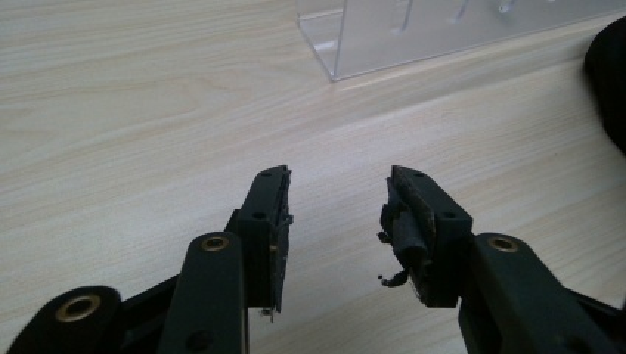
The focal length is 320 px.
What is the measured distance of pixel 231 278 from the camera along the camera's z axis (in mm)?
60

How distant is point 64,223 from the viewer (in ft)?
0.472

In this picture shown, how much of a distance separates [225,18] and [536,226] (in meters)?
0.232

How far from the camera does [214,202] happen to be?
15.4 centimetres

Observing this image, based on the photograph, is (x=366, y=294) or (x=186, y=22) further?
(x=186, y=22)

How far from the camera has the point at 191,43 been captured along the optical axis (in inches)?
8.25

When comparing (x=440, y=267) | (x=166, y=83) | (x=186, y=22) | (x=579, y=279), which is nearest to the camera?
(x=440, y=267)

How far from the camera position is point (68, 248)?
0.138 meters

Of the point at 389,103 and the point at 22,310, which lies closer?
the point at 22,310

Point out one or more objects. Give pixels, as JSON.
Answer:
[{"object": "clear rack", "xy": [445, 33]}]

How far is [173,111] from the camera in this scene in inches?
7.09

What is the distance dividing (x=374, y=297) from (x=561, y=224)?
4.22 inches

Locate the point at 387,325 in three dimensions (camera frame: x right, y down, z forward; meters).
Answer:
(0.032, 0.062, 0.132)

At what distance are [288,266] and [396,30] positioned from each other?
0.463ft

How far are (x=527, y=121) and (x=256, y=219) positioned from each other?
193 millimetres

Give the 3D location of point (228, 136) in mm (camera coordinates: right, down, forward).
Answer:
(-45, -22, 174)

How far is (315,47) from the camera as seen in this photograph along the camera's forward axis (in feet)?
0.699

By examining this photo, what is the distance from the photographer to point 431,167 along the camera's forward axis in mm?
173
